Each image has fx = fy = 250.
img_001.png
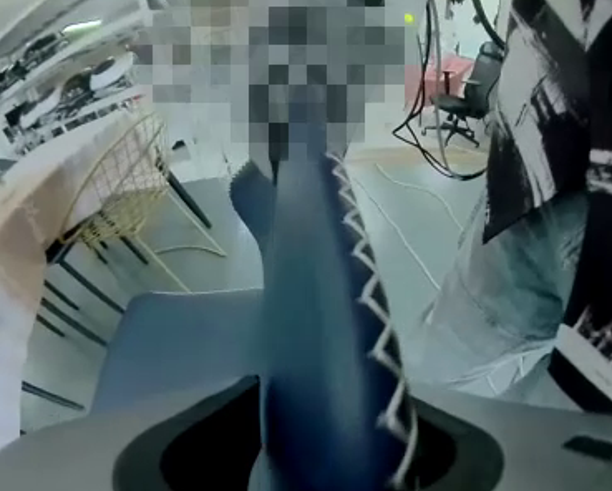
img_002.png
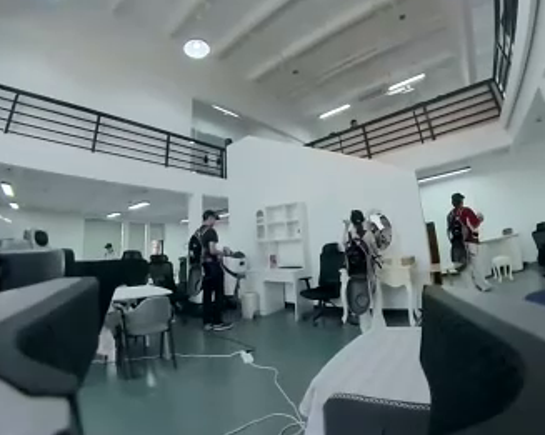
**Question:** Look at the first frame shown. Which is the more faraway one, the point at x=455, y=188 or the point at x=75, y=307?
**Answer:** The point at x=455, y=188.

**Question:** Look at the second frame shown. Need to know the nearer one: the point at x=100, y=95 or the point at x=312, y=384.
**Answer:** The point at x=312, y=384.

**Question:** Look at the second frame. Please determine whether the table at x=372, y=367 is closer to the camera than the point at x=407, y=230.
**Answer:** Yes.

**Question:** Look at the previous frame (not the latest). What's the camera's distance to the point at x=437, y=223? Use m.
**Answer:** About 1.25 metres.

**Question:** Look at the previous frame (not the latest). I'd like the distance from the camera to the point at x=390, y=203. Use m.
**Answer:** About 1.39 metres.

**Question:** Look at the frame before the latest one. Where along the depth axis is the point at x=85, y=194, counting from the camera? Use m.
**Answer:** About 0.59 metres.

